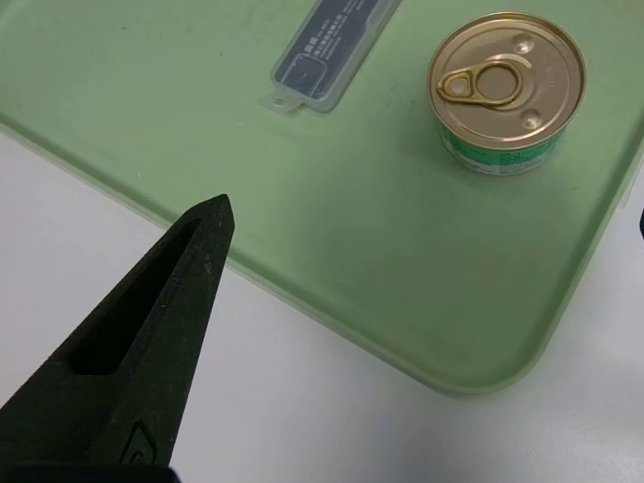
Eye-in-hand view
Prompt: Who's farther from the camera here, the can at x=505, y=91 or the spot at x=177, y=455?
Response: the spot at x=177, y=455

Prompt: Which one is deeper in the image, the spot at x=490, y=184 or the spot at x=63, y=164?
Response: the spot at x=63, y=164

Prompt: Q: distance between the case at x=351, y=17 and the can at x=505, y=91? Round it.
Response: 10 cm

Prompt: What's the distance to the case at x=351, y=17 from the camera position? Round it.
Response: 27 cm

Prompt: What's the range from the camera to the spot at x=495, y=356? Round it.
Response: 23 cm

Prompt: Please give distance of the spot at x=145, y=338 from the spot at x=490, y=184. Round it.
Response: 20 cm

